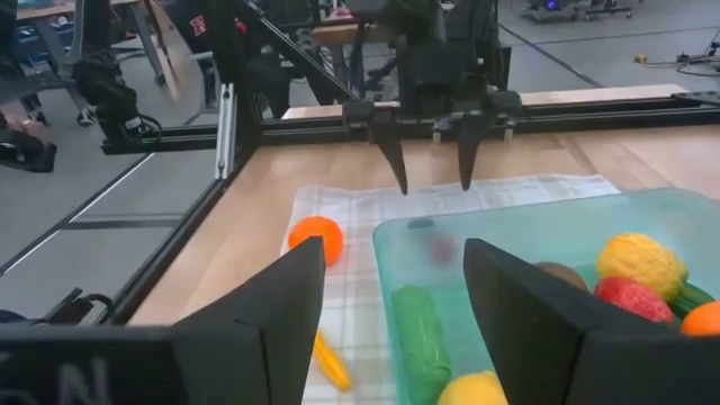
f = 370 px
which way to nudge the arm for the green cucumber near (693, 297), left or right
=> right
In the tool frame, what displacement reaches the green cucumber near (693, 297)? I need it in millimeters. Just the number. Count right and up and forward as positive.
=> 218, -94, 113
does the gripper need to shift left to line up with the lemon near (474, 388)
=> No.
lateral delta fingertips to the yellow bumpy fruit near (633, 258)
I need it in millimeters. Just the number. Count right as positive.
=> 190
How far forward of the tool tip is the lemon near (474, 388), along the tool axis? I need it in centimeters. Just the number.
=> 5.4
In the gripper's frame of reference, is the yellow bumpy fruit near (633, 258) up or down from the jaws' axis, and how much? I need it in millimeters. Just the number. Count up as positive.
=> -77
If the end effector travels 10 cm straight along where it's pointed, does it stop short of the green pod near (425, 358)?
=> No.
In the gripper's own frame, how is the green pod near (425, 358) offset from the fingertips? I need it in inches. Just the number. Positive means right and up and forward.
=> 1.3, -4.7, 3.3
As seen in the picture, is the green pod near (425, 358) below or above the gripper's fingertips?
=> Below.
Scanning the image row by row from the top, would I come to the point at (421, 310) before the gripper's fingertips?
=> No.
